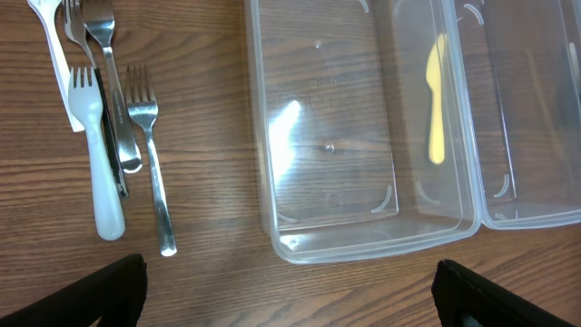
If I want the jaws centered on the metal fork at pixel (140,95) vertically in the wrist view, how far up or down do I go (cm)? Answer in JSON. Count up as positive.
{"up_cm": 0.8}
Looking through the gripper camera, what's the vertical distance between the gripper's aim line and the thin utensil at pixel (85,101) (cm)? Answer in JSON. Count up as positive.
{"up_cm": 0.9}
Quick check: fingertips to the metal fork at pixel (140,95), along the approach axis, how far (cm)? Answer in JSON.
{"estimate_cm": 20.7}
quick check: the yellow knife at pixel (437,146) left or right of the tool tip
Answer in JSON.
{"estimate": "right"}
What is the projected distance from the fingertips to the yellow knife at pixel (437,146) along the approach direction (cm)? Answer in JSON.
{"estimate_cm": 20.4}
